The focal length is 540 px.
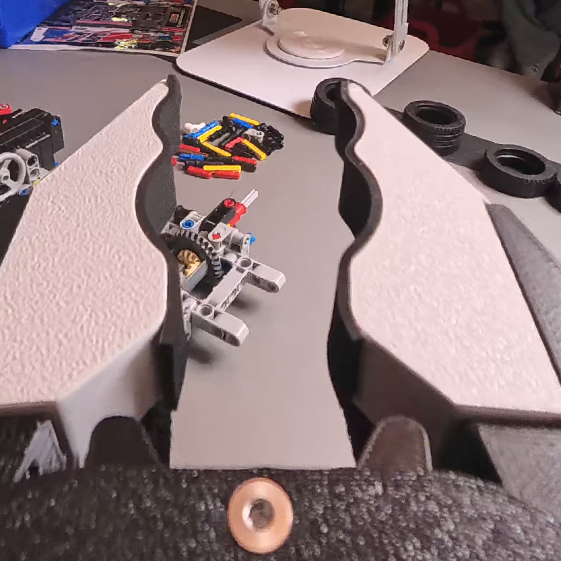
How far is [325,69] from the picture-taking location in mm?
449

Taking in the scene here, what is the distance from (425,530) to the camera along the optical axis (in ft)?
0.19

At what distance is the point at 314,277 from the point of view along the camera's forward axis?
0.924ft

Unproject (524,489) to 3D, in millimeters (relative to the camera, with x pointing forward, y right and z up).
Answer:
(63, 24, -20)

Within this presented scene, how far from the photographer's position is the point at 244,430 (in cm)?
22.4

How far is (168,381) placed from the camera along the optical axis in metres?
0.08

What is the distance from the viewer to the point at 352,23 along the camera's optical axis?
0.54 meters

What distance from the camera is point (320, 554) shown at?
5.5 cm

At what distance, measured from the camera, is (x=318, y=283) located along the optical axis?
0.915 feet

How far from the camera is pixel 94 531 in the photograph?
56 millimetres
